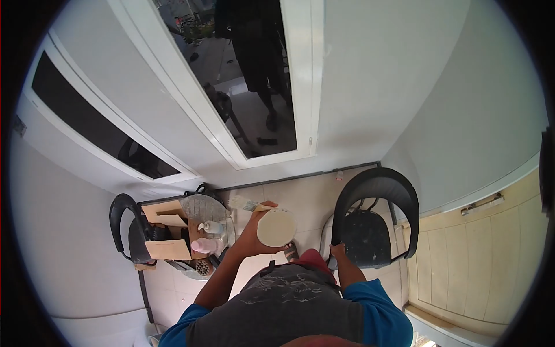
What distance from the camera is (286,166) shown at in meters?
1.400

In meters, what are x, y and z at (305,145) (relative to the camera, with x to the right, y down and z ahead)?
(0.149, -0.169, 1.127)

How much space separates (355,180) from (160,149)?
1134 mm

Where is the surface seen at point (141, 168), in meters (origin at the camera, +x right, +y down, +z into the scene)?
(-1.522, -0.033, 1.484)

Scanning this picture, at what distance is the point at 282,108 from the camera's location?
1.951m

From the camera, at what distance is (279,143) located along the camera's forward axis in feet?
6.104

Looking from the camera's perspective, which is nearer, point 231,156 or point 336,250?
point 336,250

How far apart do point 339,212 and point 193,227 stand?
0.800 metres

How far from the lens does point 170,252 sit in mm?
762

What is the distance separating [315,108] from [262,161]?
59.7 cm

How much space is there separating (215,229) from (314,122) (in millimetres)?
806

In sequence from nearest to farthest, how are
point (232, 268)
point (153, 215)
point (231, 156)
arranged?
point (232, 268) → point (153, 215) → point (231, 156)

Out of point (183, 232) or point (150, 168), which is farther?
point (150, 168)

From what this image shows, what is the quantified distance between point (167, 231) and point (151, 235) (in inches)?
4.63

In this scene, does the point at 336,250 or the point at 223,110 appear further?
the point at 223,110

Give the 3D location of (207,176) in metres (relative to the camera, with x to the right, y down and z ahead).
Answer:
(-0.609, 0.039, 1.363)

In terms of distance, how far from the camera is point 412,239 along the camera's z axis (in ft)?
2.556

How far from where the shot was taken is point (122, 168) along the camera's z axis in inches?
36.68

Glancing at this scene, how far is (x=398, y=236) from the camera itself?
1.342 m

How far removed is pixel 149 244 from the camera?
2.472 ft

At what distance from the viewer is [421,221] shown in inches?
39.26

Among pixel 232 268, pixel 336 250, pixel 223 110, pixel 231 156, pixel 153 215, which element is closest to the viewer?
pixel 232 268

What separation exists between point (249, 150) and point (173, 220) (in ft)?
3.920
